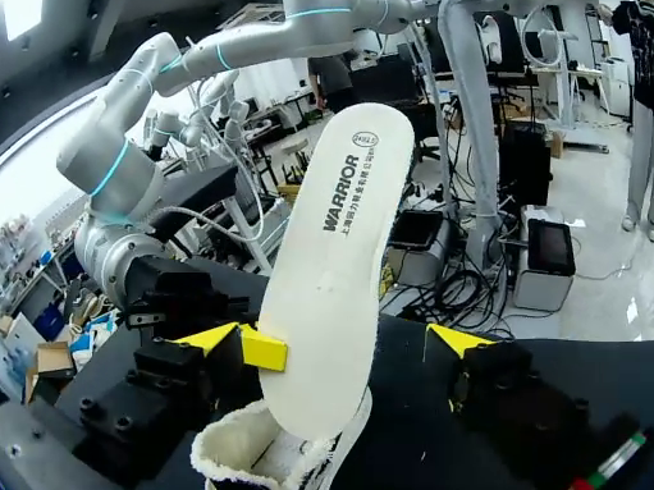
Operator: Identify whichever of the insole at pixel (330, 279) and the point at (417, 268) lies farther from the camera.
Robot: the point at (417, 268)
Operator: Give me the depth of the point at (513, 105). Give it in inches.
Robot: around 89.0 inches
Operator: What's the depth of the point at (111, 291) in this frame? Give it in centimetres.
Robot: around 21.7 centimetres
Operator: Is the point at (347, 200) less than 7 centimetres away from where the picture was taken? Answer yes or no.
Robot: no
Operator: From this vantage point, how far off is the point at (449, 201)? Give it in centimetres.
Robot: around 106.6 centimetres
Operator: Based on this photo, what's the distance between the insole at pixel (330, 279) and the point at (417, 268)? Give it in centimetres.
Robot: around 97.8 centimetres
